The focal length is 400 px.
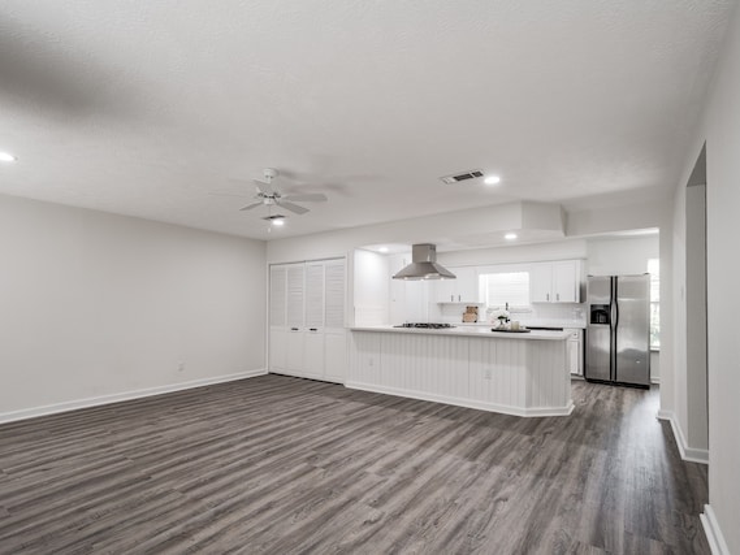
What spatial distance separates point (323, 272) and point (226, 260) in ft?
5.58

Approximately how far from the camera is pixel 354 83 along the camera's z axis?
2259 mm

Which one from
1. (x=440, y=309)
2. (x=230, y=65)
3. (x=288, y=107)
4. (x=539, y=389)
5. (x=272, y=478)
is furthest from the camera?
(x=440, y=309)

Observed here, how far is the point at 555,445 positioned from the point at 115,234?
5974mm

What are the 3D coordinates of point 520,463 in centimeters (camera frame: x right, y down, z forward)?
(126, 155, 328)

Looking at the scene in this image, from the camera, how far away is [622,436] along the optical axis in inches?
155

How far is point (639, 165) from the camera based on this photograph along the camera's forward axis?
11.6 feet

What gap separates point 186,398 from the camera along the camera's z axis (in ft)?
18.4

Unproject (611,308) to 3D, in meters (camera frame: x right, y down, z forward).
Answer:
(3.98, 0.51, 6.47)

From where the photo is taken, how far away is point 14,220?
467 cm

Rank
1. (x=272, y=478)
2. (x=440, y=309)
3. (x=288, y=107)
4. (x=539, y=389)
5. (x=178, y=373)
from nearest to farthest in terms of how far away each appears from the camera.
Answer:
(x=288, y=107), (x=272, y=478), (x=539, y=389), (x=178, y=373), (x=440, y=309)

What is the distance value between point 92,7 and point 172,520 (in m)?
2.75

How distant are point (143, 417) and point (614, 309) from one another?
697 centimetres

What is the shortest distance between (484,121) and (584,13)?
1036 mm

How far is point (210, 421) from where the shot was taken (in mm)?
4479

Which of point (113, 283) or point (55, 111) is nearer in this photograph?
point (55, 111)

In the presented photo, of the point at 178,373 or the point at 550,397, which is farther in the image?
the point at 178,373

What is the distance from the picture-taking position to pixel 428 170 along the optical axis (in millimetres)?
3707

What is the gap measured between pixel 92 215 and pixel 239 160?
3.17 metres

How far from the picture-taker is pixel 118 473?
3141 mm

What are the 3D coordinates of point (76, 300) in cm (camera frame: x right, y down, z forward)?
(-378, 30, 515)

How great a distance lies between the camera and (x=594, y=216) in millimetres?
5114

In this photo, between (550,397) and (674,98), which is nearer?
(674,98)
